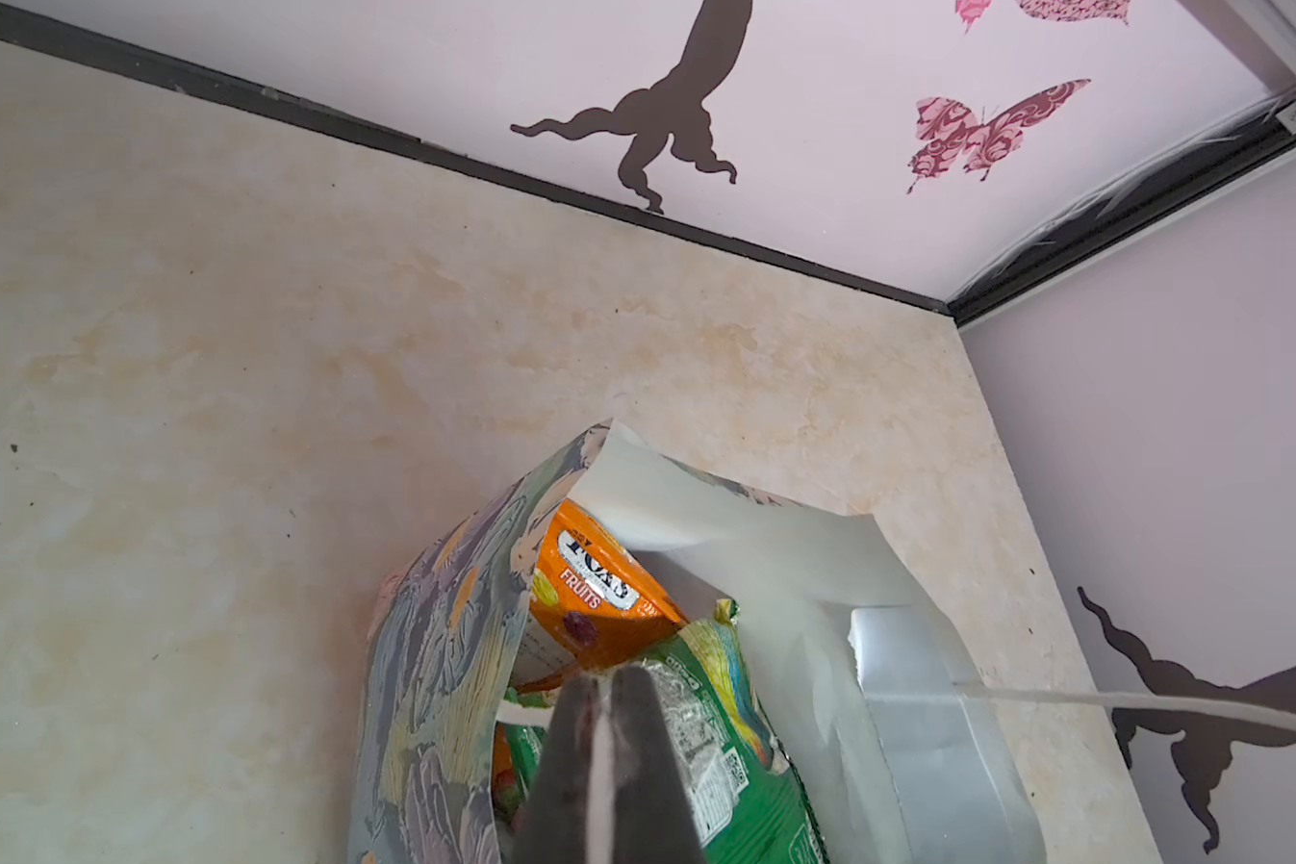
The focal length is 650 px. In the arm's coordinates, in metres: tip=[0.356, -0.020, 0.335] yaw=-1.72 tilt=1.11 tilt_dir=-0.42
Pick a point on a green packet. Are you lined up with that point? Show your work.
Green packet: at (745, 791)
Where the gripper would land, going straight down: (428, 755)
Gap right in the image ≈ 0.120 m
Gap up in the image ≈ -0.007 m
Image right, in the arm's axes = (cos(yaw), sin(yaw)) = (cos(-1.72), sin(-1.72)) = (-0.149, -0.989)
Image up, in the arm's axes = (-sin(yaw), cos(yaw)) = (0.989, -0.149)
Move = gap right · image right + gap up · image up = 0.120 · (-0.149, -0.989) + (-0.007) · (0.989, -0.149) = (-0.025, -0.118) m
New position = tip + move = (0.356, -0.020) + (-0.025, -0.118) = (0.331, -0.138) m
Length of the move = √((-0.025)² + (-0.118)²) = 0.121 m
Lined up (within 0.02 m)? 0.121 ≥ 0.02, so no
